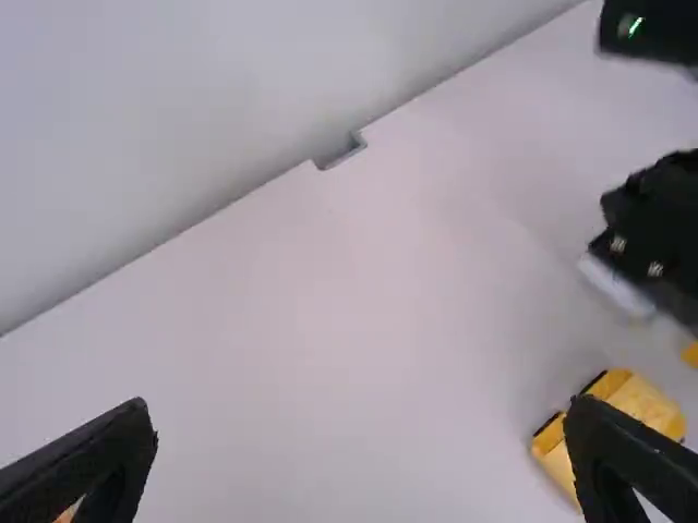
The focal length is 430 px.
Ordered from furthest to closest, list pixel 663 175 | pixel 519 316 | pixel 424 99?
1. pixel 424 99
2. pixel 519 316
3. pixel 663 175

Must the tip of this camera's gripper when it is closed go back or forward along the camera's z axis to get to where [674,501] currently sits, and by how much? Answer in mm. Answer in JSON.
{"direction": "back", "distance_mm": 31}

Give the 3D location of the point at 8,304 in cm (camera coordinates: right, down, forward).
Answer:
(-38.4, 4.3, 46.2)

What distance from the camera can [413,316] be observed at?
0.381 m

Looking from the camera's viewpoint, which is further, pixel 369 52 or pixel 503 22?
pixel 503 22

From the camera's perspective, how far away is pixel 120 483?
8.3 centimetres

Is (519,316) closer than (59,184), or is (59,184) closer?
(519,316)

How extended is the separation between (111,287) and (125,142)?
16.1 centimetres

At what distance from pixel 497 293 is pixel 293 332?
18.8 cm

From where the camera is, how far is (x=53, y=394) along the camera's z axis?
1.340ft

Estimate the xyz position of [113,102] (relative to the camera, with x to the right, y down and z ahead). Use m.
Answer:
(-0.219, -0.146, 0.378)

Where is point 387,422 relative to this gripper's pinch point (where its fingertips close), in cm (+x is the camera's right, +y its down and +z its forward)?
(2.3, 9.1, 24.4)

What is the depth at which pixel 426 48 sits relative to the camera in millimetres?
512

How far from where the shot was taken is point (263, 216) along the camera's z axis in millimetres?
477

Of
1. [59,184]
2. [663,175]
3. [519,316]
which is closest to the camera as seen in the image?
[663,175]

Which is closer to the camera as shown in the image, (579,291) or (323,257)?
(579,291)

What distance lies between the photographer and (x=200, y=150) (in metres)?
0.453

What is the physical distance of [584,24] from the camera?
0.541 m

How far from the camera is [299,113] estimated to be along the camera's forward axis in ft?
1.595

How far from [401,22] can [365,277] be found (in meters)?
0.290

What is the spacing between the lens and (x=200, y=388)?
384 mm

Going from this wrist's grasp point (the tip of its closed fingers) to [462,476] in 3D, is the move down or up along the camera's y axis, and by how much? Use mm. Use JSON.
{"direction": "down", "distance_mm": 120}

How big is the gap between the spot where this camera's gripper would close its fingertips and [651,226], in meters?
0.181

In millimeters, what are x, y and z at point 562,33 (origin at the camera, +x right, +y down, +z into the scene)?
(262, -299, 542)

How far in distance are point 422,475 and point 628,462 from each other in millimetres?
271

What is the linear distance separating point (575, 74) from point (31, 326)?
2.229 feet

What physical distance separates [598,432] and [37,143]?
45.9 cm
